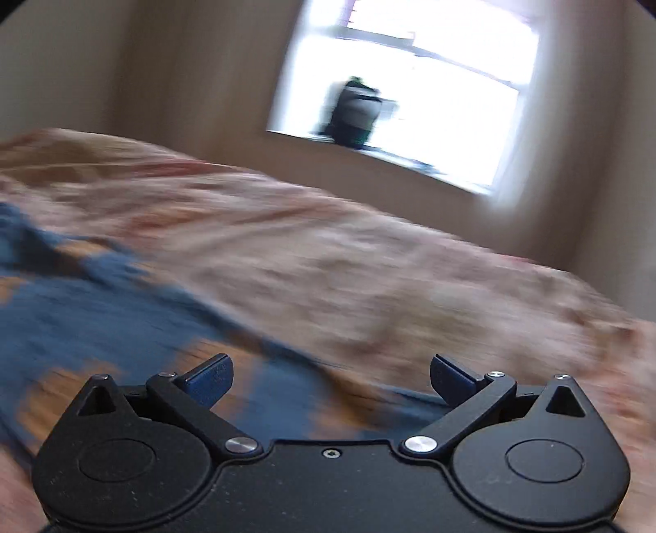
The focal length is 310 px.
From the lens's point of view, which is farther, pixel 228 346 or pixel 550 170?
pixel 550 170

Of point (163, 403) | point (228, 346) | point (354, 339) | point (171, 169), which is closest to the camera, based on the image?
point (163, 403)

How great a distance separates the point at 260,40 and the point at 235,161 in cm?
75.3

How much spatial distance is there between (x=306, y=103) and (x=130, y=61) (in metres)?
1.314

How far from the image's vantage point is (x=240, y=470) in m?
0.046

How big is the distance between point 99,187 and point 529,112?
5.488 feet

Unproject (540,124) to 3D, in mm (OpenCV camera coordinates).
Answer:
(1004, -762, 1084)

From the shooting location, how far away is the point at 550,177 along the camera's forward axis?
1155 mm

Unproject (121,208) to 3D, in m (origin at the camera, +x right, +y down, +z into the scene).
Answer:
(-0.278, -0.097, 0.328)

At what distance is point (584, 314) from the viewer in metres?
0.355

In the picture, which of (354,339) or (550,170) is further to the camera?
(550,170)

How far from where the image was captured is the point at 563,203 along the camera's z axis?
1.171m

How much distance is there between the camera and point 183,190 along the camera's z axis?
0.391 m

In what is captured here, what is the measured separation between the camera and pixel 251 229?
1.146 feet

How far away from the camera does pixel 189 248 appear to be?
0.950 ft

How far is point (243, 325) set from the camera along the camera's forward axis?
0.219 metres

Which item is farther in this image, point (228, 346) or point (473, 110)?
point (473, 110)

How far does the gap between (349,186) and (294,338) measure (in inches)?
57.63

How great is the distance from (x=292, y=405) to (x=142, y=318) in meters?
0.125

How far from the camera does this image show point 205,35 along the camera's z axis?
48.40 inches

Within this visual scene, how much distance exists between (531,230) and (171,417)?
5.338ft

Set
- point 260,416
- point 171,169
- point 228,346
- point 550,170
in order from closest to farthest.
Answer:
point 260,416 < point 228,346 < point 171,169 < point 550,170

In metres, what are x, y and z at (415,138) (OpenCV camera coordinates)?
(0.583, -1.015, 1.952)
